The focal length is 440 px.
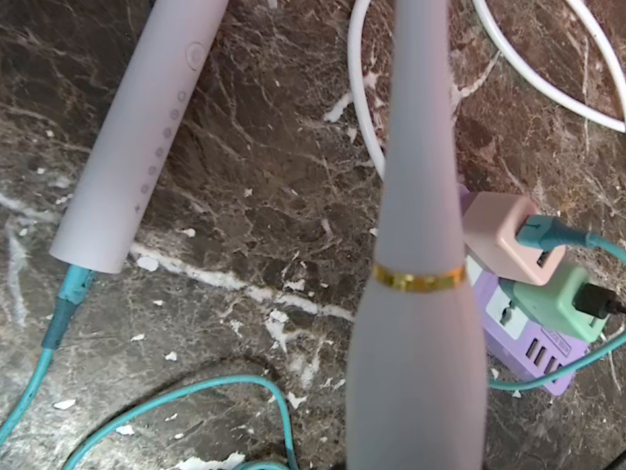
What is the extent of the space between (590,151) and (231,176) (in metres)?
0.257

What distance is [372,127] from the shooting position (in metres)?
0.231

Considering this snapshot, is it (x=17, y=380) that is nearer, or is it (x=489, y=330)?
(x=17, y=380)

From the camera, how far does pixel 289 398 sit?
24.0 centimetres

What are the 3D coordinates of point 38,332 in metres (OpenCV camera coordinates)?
(-0.105, 0.036, 0.205)

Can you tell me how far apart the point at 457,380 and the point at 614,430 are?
386 mm

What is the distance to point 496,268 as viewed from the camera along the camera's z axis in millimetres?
209

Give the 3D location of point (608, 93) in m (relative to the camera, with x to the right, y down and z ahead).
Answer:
(0.226, -0.102, 0.300)

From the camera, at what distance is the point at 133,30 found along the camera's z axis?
20.5cm

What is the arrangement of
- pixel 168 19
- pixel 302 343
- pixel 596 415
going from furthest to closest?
1. pixel 596 415
2. pixel 302 343
3. pixel 168 19

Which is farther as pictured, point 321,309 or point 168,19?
point 321,309

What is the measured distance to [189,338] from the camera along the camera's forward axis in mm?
222

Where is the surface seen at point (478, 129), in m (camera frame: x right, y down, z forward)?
(0.105, -0.062, 0.264)

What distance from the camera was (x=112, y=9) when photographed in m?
0.203

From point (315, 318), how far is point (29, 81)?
0.494 ft

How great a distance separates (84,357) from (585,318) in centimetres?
22.9

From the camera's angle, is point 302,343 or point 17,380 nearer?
point 17,380

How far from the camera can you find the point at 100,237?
7.38 inches

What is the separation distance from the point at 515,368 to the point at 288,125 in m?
0.196

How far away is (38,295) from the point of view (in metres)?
0.204

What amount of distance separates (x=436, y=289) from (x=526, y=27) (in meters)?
0.280

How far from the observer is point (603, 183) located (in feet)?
1.002

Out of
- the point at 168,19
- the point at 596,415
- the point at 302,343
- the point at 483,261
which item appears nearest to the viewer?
the point at 168,19
